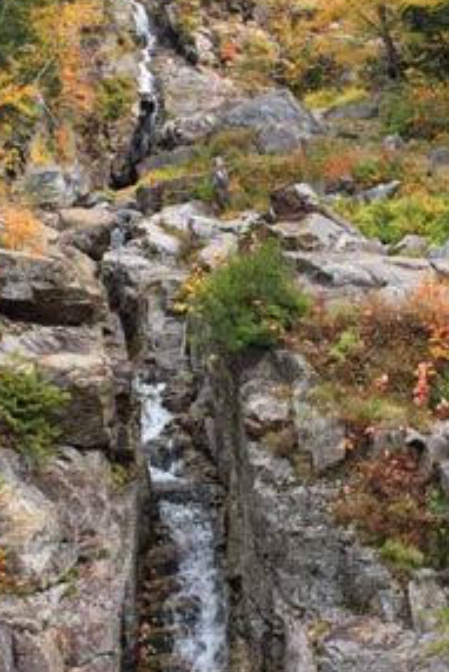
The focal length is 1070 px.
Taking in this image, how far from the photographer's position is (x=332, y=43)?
137ft

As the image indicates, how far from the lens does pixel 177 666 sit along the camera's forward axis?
58.4ft

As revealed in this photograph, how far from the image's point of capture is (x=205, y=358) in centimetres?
2358

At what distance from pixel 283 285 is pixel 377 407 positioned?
10.2ft

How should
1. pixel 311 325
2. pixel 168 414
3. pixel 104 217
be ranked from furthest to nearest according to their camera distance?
pixel 104 217
pixel 168 414
pixel 311 325

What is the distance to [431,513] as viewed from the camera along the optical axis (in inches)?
569

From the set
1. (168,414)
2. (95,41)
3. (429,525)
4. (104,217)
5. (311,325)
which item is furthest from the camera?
(95,41)

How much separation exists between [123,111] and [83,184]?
606 cm

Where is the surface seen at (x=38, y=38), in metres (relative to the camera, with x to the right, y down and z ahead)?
(-6.12, -9.80, 34.98)

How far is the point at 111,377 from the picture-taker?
18694 mm

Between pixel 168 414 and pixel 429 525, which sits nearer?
pixel 429 525

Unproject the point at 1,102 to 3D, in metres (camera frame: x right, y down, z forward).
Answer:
(-6.17, -6.46, 29.31)

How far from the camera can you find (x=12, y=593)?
48.3 ft

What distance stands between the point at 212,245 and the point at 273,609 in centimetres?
1321

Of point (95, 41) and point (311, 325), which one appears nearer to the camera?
point (311, 325)

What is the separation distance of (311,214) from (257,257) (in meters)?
7.27

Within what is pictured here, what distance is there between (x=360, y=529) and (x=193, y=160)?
72.0 ft

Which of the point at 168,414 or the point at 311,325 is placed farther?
the point at 168,414

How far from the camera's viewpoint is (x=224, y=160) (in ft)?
109

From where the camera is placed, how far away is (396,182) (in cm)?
2771

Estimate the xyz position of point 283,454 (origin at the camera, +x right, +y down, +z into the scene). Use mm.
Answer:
(879, 1788, 16303)

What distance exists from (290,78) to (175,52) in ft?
21.4

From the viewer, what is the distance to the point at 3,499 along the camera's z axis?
1535cm
